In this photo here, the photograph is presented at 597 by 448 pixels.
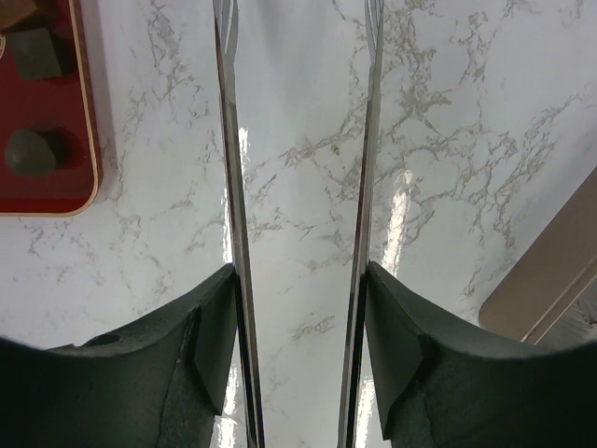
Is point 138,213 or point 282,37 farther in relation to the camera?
point 138,213

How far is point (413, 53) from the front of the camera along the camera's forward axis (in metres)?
0.239

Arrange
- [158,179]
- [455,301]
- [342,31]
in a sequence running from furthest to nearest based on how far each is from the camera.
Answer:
[455,301]
[158,179]
[342,31]

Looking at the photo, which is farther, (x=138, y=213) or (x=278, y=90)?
(x=138, y=213)

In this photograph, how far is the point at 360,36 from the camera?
0.237 metres

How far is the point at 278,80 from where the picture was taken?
0.802 feet

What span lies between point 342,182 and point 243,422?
0.231m

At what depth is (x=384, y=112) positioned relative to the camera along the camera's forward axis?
24.9 centimetres

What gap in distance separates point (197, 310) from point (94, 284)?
0.239 meters

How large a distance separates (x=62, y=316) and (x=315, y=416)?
23.0 centimetres

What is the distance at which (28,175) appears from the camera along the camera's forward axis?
262 mm

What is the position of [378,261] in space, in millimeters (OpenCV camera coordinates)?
(57, 28, 280)

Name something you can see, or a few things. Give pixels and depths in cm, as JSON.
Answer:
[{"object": "tray", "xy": [59, 89], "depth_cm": 24.4}, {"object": "chocolate", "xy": [35, 149], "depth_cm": 23.5}]

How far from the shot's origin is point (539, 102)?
24.7 cm

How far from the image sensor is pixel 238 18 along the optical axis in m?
0.234

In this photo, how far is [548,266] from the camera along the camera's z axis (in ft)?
0.824

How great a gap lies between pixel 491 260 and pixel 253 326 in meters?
0.194

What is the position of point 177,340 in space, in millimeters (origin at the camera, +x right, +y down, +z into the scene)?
(-27, 24, 77)
